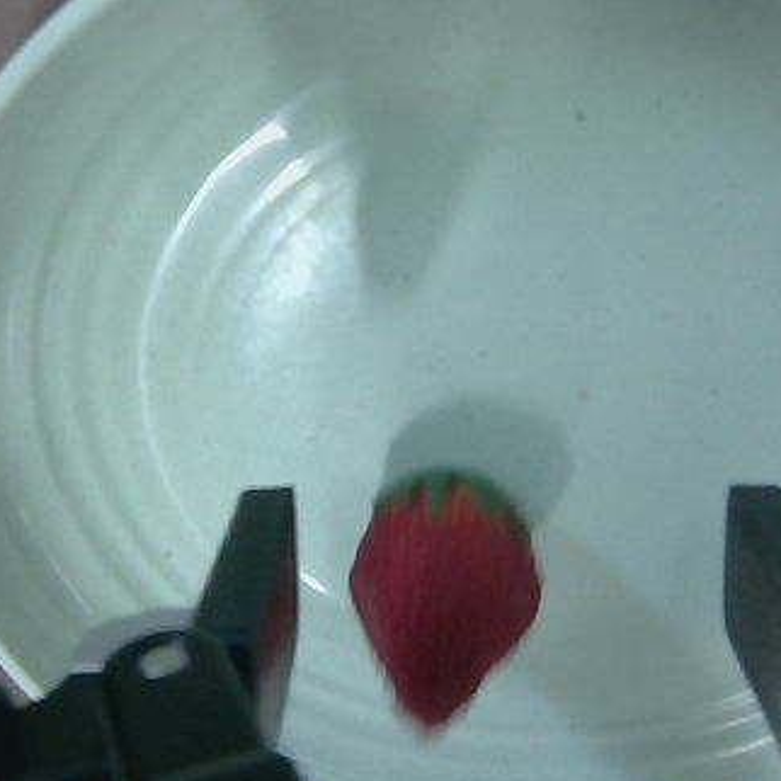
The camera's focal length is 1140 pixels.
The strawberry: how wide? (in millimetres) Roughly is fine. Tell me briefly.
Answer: Approximately 30 mm.
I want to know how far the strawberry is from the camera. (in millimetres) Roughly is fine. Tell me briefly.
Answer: About 186 mm from the camera.
